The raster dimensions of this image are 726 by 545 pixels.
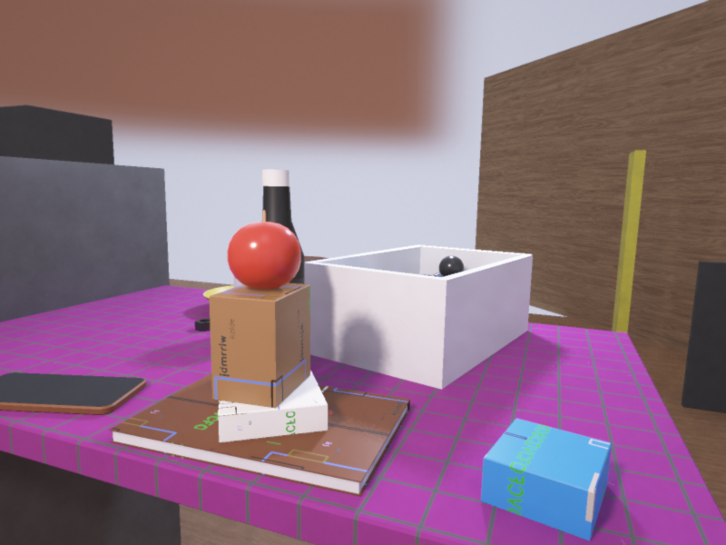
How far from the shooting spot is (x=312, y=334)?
0.636m

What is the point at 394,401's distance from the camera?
1.556 ft

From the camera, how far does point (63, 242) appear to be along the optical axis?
0.863m

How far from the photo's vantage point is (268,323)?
388 mm

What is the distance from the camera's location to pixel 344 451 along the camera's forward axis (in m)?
0.379

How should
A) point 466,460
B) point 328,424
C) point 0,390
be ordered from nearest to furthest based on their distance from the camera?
point 466,460
point 328,424
point 0,390

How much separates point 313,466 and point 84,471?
204 mm

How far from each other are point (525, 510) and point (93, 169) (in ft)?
2.975

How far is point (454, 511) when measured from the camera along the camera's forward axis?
327mm

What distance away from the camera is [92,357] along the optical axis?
2.026 feet

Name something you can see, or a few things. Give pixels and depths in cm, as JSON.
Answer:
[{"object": "phone", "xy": [66, 392], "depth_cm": 48.8}, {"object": "book", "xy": [276, 457], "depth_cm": 36.9}, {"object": "box", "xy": [547, 476], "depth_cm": 31.1}]

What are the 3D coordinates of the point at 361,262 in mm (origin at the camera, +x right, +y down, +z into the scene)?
(-2, -14, 717)

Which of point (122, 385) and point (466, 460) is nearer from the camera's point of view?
point (466, 460)

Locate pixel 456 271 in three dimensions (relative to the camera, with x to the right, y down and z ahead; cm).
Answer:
(14.4, -0.2, 76.4)

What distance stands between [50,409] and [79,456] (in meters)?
0.079

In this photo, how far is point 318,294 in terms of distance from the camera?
2.040 ft

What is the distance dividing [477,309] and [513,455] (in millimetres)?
275

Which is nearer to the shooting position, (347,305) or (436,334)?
(436,334)
